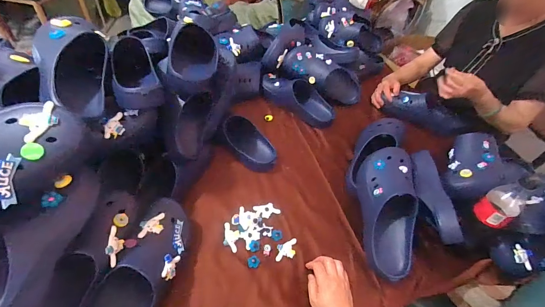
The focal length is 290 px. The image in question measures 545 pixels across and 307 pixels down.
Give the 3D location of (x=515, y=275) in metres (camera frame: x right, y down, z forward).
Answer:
(0.544, 0.273, 0.645)

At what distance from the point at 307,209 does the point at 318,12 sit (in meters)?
0.799

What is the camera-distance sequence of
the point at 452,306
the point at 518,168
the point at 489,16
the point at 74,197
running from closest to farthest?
the point at 74,197
the point at 452,306
the point at 518,168
the point at 489,16

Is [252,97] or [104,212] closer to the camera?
[104,212]

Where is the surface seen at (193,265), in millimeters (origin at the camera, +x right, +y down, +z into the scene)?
(-167, 235, 606)

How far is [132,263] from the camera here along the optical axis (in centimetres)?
50.3

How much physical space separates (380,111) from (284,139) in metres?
0.357

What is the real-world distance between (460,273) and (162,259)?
27.88 inches

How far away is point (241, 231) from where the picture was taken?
65.7cm

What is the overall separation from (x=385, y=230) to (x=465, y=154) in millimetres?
314

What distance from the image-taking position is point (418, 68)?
1.173m

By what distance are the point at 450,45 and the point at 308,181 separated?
0.831m

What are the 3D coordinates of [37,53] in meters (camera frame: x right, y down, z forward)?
(-0.419, -0.179, 0.515)

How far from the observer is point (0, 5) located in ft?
6.212

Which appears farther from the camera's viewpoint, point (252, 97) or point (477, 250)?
point (252, 97)

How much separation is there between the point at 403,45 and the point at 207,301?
79.25 inches

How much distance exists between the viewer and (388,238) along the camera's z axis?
0.626 m

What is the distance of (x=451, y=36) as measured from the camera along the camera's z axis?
1.098 meters

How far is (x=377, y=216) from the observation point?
2.065 ft

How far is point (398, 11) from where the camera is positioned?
1.795 m

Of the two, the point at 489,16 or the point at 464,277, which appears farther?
the point at 489,16

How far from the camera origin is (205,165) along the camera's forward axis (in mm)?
737

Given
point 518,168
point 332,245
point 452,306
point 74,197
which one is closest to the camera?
point 74,197
